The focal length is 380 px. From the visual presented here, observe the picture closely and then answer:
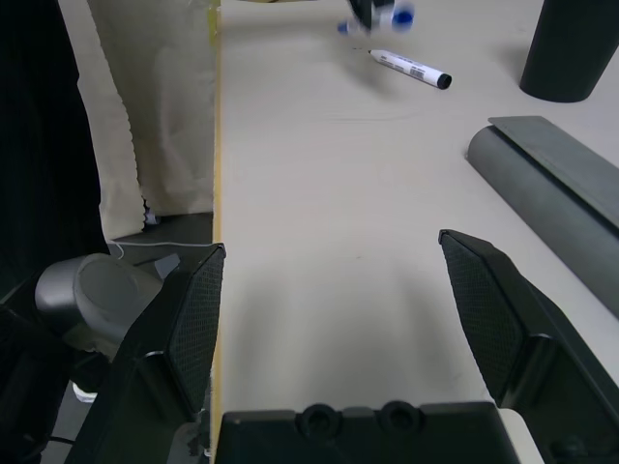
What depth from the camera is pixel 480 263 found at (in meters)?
0.101

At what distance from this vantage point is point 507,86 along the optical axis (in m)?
0.386

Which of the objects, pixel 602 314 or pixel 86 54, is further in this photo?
pixel 86 54

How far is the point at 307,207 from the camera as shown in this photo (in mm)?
251

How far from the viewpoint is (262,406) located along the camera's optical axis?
15.3 cm

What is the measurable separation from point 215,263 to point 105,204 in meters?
1.181

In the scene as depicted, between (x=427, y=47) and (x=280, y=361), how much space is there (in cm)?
45.6

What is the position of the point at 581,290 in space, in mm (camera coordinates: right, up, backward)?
(142, -31, -193)

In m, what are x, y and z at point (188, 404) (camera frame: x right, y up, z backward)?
(-0.027, -0.041, -0.089)

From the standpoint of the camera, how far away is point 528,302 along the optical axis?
0.282 feet

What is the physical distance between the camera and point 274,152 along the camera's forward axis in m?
0.304

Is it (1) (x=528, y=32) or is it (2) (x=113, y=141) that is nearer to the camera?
(1) (x=528, y=32)

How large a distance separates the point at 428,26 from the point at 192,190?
90.9 centimetres

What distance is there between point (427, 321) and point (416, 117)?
219mm

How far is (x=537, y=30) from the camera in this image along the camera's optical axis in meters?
0.344

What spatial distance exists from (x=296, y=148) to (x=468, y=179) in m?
0.132

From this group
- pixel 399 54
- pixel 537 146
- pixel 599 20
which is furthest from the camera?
pixel 399 54

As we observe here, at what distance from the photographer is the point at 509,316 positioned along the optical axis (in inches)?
3.34

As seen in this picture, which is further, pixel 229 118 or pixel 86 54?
pixel 86 54

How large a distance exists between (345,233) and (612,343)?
139 millimetres

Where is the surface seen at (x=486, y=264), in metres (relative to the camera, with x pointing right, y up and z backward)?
(0.048, -0.009, -0.099)

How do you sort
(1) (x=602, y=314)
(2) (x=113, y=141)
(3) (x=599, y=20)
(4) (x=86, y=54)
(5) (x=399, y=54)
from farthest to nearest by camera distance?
1. (2) (x=113, y=141)
2. (4) (x=86, y=54)
3. (5) (x=399, y=54)
4. (3) (x=599, y=20)
5. (1) (x=602, y=314)

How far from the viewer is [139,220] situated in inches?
48.12
